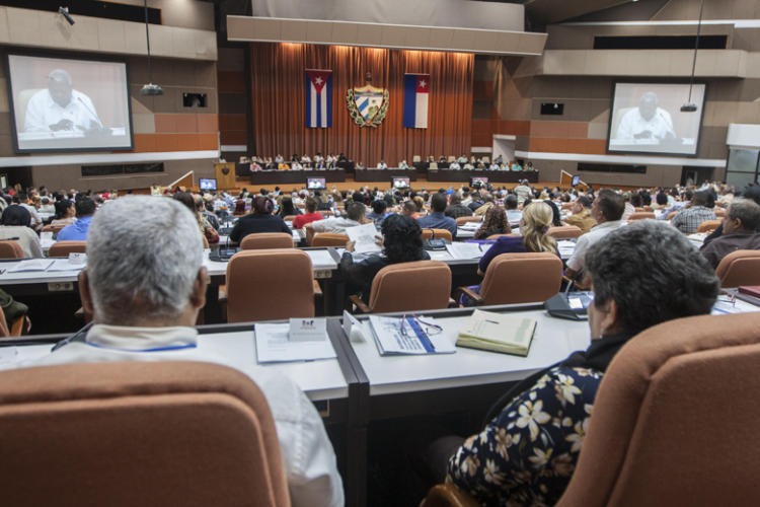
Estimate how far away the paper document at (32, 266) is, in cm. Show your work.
Edge pixels: (6, 270), (48, 267)
True size ~ 27.8 cm
Apparent size = sqrt((48 - 6)**2 + (270 - 267)**2) = 42 px
Focal length ~ 550 px
Distance = focal length * true size / apparent size = 550 * 27.8 / 42 = 364.0 cm
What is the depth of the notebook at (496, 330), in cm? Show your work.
Edge pixels: (459, 330), (532, 342)
True size ~ 28.5 cm
Apparent size = sqrt((532 - 459)**2 + (342 - 330)**2) = 74 px
Distance = focal length * true size / apparent size = 550 * 28.5 / 74 = 211.8 cm
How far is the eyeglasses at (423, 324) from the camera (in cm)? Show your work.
Edge pixels: (399, 324), (443, 330)
True size ~ 18.5 cm
Apparent size = sqrt((443 - 399)**2 + (330 - 324)**2) = 44 px
Distance = focal length * true size / apparent size = 550 * 18.5 / 44 = 231.2 cm
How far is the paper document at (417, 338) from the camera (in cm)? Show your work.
Edge pixels: (374, 338), (451, 339)
True size ~ 30.2 cm
Apparent size = sqrt((451 - 374)**2 + (339 - 338)**2) = 77 px
Distance = focal length * true size / apparent size = 550 * 30.2 / 77 = 215.7 cm
